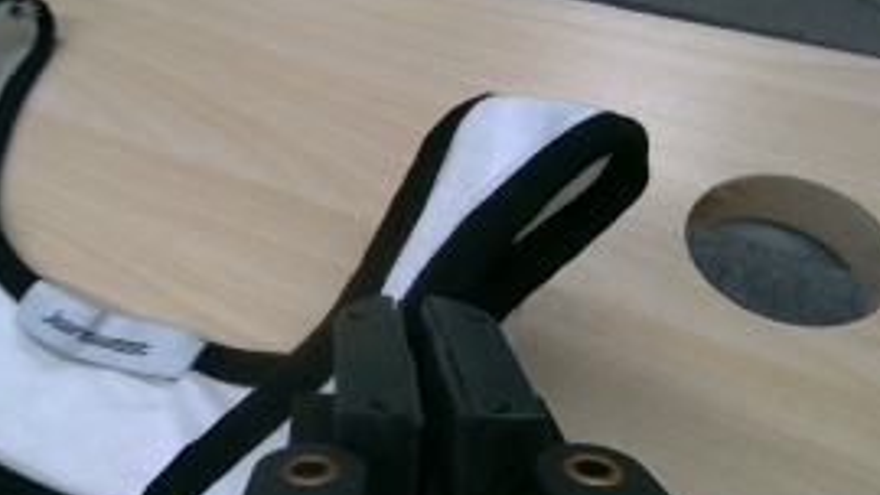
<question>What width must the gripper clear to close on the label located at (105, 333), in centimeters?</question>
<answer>I'd say 1.5cm.</answer>
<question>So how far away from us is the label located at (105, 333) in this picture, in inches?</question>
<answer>Maybe 7.3in.</answer>
